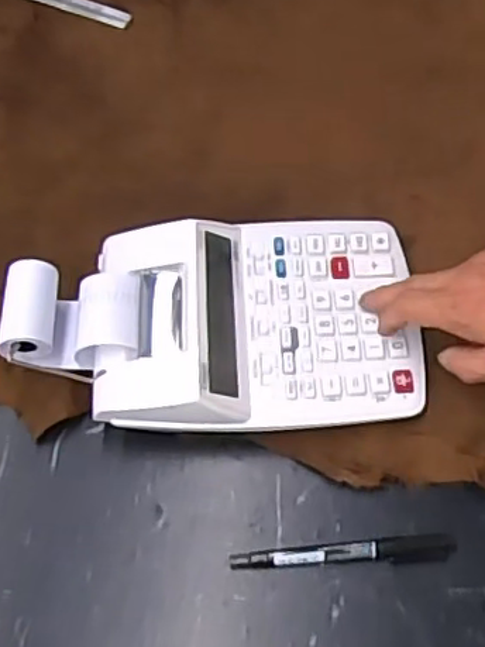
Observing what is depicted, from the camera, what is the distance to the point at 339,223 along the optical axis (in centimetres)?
60.6

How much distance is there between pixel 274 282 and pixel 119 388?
0.437ft

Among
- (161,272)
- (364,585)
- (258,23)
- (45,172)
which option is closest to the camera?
(364,585)

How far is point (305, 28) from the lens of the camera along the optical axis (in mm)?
744

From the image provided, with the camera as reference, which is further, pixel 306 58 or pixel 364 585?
pixel 306 58

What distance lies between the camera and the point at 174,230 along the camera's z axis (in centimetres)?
58.2

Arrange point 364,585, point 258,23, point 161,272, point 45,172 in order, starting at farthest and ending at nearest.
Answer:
point 258,23 → point 45,172 → point 161,272 → point 364,585

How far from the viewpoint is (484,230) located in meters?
0.617

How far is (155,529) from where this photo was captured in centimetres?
53.5

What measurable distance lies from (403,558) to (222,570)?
115mm

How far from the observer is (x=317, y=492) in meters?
0.543

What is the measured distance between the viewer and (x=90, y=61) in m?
0.750

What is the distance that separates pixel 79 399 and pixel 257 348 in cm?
12.9

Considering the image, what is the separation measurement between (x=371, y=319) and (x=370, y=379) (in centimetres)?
4.6

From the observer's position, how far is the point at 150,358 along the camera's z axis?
1.779ft

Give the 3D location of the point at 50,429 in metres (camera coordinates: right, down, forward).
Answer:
(-0.133, 0.072, 0.578)

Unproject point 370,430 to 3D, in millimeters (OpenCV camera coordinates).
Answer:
(87, 72, 544)

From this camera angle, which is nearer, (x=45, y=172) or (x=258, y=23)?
(x=45, y=172)

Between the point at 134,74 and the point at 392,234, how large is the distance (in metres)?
0.301

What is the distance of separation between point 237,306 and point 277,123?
0.206m

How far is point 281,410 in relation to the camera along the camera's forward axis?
0.539 metres

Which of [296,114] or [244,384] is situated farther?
[296,114]

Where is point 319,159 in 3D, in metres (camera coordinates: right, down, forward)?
(0.066, -0.141, 0.673)
